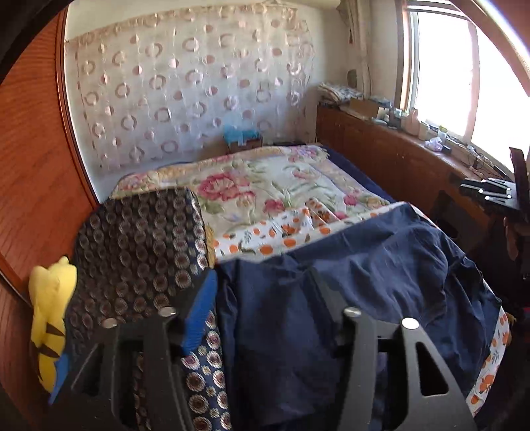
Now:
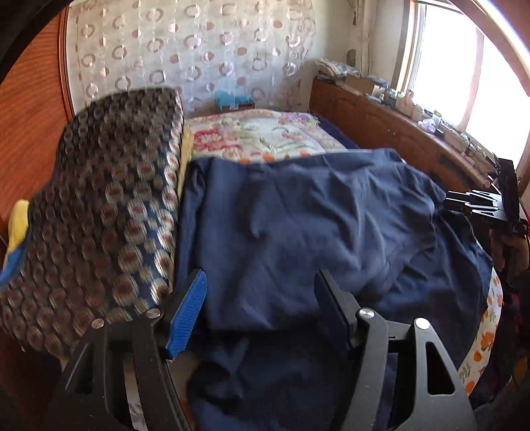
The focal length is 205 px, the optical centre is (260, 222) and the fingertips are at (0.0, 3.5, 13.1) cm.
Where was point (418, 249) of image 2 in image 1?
[429, 321]
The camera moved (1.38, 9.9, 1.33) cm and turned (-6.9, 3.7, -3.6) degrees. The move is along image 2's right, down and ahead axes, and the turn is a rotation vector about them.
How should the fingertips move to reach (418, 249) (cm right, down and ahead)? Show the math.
In image 1: (429, 321)
Lens distortion: too large to triangulate
Depth ≈ 20.9 cm
Right of the camera ≈ 21.0 cm
Down from the camera ≈ 3.6 cm
Offset = (right, down, depth) - fingertips = (21.0, 3.6, 20.9) - (0.0, 3.5, 13.1) = (21.0, 0.1, 7.8) cm
Between the fingers? no
